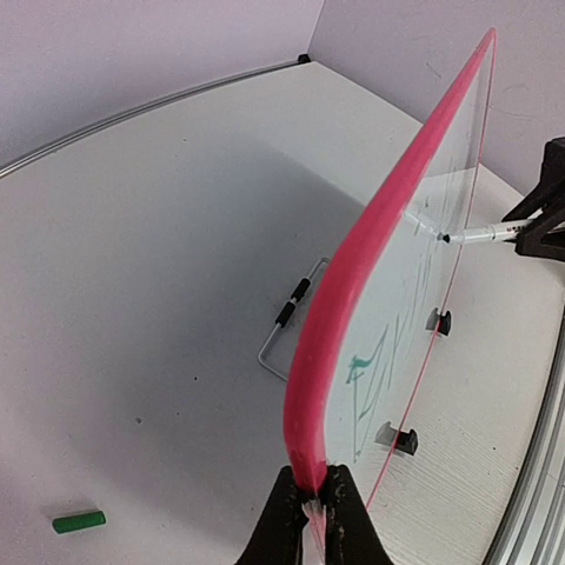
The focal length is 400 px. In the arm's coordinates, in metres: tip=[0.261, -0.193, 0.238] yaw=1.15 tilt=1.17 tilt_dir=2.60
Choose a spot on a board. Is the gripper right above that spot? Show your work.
Board: pixel (352, 271)
Going straight down, the gripper lands at: (319, 477)
Gap right in the picture: about -0.010 m, ignoring height (the point only appears right of the landing spot because of the viewpoint)
Gap up in the picture: about 0.020 m
Picture right, in the arm's axes = (cos(yaw), sin(yaw)) = (cos(1.15), sin(1.15)) = (0.408, 0.913)
Picture up, in the arm's axes = (-sin(yaw), cos(yaw)) = (-0.913, 0.408)
Move = gap right * picture right + gap up * picture up = -0.010 * (0.408, 0.913) + 0.020 * (-0.913, 0.408) = (-0.022, -0.001) m
New position = tip + move = (0.261, -0.193) + (-0.022, -0.001) = (0.239, -0.194) m
Distance to move = sqrt((-0.022)^2 + (-0.001)^2) = 0.022 m
Lined up (within 0.02 m)? 0.022 >= 0.02, so no
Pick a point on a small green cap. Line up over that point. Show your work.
Small green cap: pixel (77, 520)
Going straight down, the gripper lands at: (319, 477)
Gap right in the picture: about -0.124 m
Gap up in the picture: about -0.016 m
Picture right, in the arm's axes = (cos(yaw), sin(yaw)) = (cos(1.15), sin(1.15)) = (0.408, 0.913)
Picture up, in the arm's axes = (-sin(yaw), cos(yaw)) = (-0.913, 0.408)
Move = gap right * picture right + gap up * picture up = -0.124 * (0.408, 0.913) + (-0.016) * (-0.913, 0.408) = (-0.036, -0.120) m
New position = tip + move = (0.261, -0.193) + (-0.036, -0.120) = (0.225, -0.313) m
Distance to move = sqrt((-0.036)^2 + (-0.120)^2) = 0.125 m
Already lined up (within 0.02 m)? 0.125 >= 0.02, so no
